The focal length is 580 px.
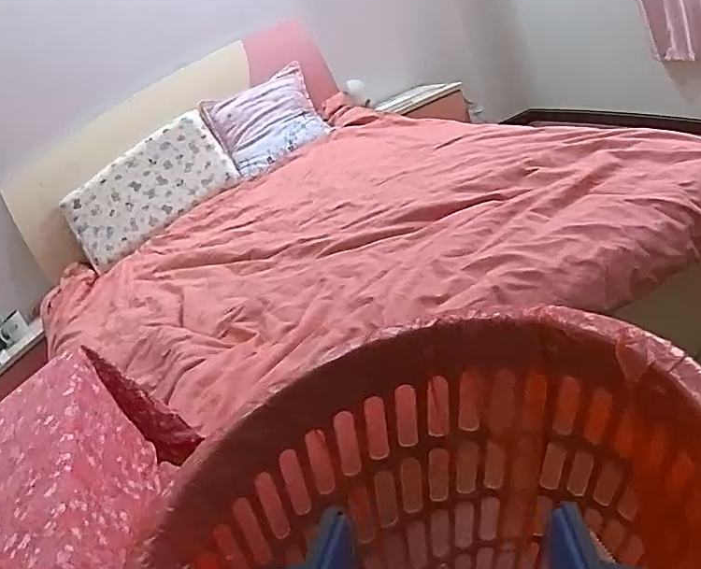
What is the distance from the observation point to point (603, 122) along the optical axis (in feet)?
8.767

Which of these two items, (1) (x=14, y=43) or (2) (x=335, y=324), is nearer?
(2) (x=335, y=324)

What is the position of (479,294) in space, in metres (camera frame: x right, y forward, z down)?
(0.171, 0.758, 0.012)

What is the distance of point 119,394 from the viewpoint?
57.2 centimetres

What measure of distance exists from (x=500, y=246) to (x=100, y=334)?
3.640 ft

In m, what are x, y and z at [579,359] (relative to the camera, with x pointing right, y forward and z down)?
(0.104, 0.246, 0.033)

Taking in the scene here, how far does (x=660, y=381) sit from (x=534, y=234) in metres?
0.684

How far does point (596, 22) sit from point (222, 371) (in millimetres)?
2432

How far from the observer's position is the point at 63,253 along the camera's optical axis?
7.216 feet

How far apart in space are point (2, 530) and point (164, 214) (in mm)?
1948

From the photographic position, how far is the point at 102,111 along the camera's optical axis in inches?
88.87

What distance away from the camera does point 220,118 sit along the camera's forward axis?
2.304 meters

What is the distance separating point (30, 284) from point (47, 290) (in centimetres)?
8.6

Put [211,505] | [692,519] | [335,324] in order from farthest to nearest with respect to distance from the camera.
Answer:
[335,324] → [211,505] → [692,519]

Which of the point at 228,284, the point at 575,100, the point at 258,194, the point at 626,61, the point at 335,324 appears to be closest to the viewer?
the point at 335,324

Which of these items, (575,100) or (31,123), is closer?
(31,123)

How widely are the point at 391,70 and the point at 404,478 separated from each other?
271.1cm

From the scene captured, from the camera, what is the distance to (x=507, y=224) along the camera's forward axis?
92.8 cm

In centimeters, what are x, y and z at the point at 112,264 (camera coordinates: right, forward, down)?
(-91.4, 208.1, -10.4)

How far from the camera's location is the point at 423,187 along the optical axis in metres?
1.312

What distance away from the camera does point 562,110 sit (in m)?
2.882

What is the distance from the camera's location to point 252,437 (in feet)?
0.988

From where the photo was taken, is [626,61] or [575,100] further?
[575,100]
